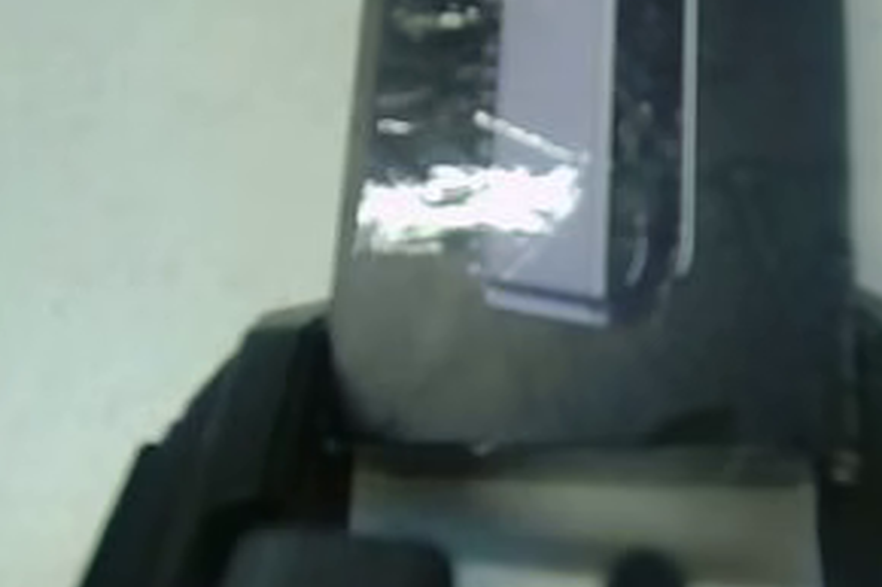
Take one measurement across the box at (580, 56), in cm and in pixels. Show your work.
Physical size ≈ 5.3 cm
Opposite edges: (360, 56), (840, 56)
Size in pixels = 840 − 360 = 480 px
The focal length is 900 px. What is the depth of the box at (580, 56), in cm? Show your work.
Distance = focal length × physical size ÷ size in pixels = 900 × 5.3 ÷ 480 = 9.9 cm
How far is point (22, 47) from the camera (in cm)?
13.4
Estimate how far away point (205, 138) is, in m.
0.128
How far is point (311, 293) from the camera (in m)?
0.118
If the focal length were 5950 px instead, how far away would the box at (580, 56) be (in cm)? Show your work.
Distance = focal length × physical size ÷ size in pixels = 5950 × 5.3 ÷ 480 = 65.7 cm
